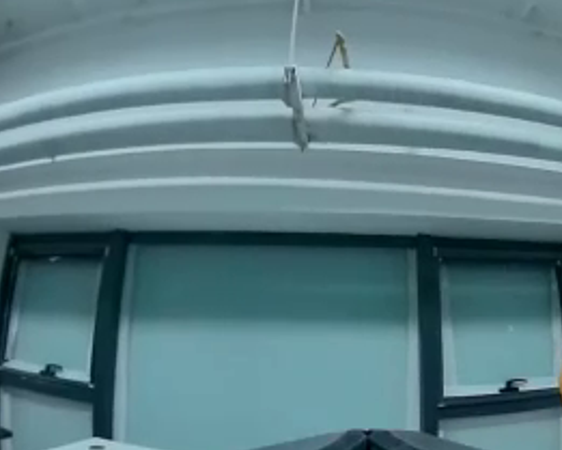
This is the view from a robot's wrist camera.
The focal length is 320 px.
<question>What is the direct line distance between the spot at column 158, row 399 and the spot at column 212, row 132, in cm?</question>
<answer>Around 137.9 centimetres</answer>
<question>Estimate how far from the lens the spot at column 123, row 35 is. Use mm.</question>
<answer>Around 2055 millimetres</answer>
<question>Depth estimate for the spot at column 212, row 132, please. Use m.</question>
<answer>Around 1.365 metres</answer>
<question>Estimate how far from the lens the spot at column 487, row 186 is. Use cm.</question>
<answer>Around 145.1 centimetres</answer>
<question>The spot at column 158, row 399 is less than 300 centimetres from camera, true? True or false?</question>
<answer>True</answer>
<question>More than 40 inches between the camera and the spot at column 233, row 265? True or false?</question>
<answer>True</answer>
